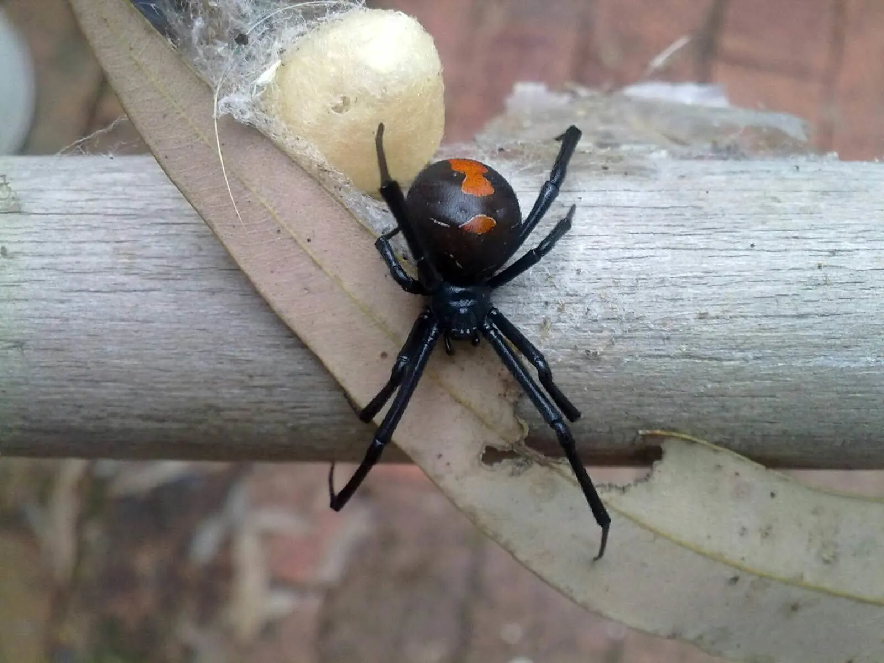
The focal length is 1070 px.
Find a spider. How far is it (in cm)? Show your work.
Position in the image: (463, 283)
Edges: (463, 159), (598, 559)
Size in the image = √((598 - 463)² + (559 - 159)²) = 422 px
Real size ≈ 3.6 cm
Depth = focal length · real size / size in the image = 1070 · 3.6 / 422 = 9.1 cm
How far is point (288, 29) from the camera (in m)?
0.094
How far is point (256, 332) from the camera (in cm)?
8.6
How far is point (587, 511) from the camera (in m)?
0.088
